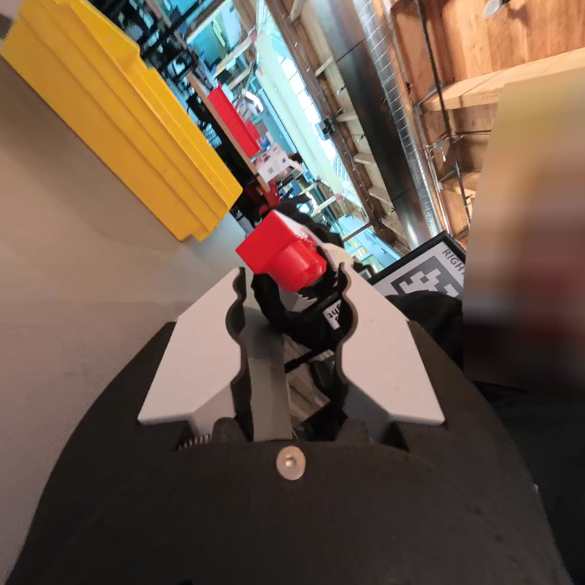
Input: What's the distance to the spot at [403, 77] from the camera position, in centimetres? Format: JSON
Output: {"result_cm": 315.5}
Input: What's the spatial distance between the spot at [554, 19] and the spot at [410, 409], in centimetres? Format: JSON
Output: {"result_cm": 372.7}
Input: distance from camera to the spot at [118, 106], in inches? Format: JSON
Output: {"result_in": 11.6}
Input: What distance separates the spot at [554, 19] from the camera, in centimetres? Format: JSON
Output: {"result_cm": 204.8}
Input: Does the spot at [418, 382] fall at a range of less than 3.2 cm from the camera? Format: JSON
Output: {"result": false}
